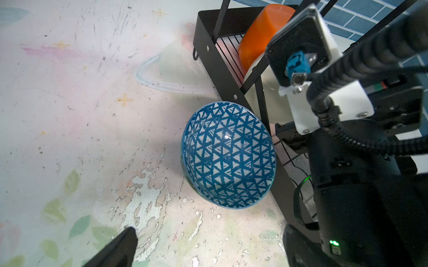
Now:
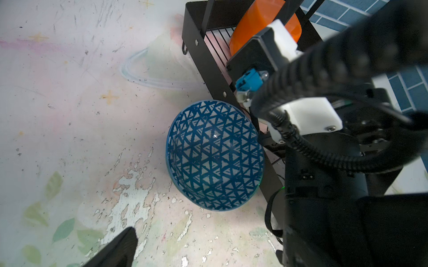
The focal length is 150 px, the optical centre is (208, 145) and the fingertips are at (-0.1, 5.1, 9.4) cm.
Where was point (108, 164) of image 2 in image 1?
[123, 163]
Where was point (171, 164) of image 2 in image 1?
[186, 161]
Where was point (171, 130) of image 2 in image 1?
[186, 129]
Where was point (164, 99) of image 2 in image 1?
[176, 102]
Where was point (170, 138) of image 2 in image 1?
[185, 137]
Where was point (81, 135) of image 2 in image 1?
[98, 135]
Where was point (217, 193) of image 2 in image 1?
[229, 192]
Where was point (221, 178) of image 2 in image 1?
[232, 178]
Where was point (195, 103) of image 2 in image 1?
[209, 104]
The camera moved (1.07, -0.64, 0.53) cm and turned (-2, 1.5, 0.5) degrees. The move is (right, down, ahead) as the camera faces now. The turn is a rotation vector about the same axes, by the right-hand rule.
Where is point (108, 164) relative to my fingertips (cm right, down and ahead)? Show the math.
Same point in image 1: (123, 163)
Lens distortion: small
With the camera's turn undone = (123, 163) rotated by (2, -1.5, -0.5) degrees = (118, 159)
Parallax in x = 118 - 108 = 10 px
Pixels from centre = 118 - 208 = -90 px
Depth = (focal length × move right - pixels from centre × move ahead) / parallax = (150 × 1.07 - (-90) × 0.53) / 10 = (160.5 - (-47.7)) / 10 = 208.2 / 10 = 20.8 cm
Right of the camera ≈ -13.8 cm
Down from the camera ≈ 2.4 cm
Offset = (right, down, depth) - fingertips = (-13.8, 2.4, 20.8) - (-0.1, 5.1, 9.4) = (-13.7, -2.7, 11.4) cm
Between the fingers? no
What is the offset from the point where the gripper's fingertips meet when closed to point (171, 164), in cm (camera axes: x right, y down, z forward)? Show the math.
Same point in image 1: (186, 161)
Lens distortion: small
With the camera's turn undone = (186, 161) rotated by (2, -1.5, -0.5) degrees = (182, 156)
Parallax in x = 182 - 171 = 11 px
Pixels from centre = 182 - 208 = -26 px
Depth = (focal length × move right - pixels from centre × move ahead) / parallax = (150 × 1.07 - (-26) × 0.53) / 11 = (160.5 - (-13.78)) / 11 = 174.28 / 11 = 15.8 cm
Right of the camera ≈ -3.9 cm
Down from the camera ≈ 1.8 cm
Offset = (right, down, depth) - fingertips = (-3.9, 1.8, 15.8) - (-0.1, 5.1, 9.4) = (-3.8, -3.3, 6.4) cm
Between the fingers? no
